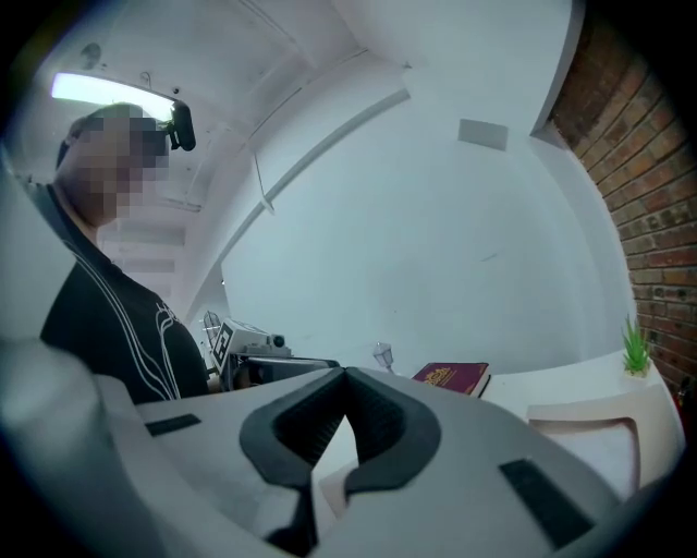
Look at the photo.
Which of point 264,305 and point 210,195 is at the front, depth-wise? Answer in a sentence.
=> Of point 264,305 and point 210,195, the lower depth value goes to point 264,305.
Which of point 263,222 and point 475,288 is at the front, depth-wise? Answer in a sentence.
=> Of point 263,222 and point 475,288, the lower depth value goes to point 475,288.
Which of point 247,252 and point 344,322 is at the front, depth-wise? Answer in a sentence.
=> Of point 247,252 and point 344,322, the lower depth value goes to point 344,322.
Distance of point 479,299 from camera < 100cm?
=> yes
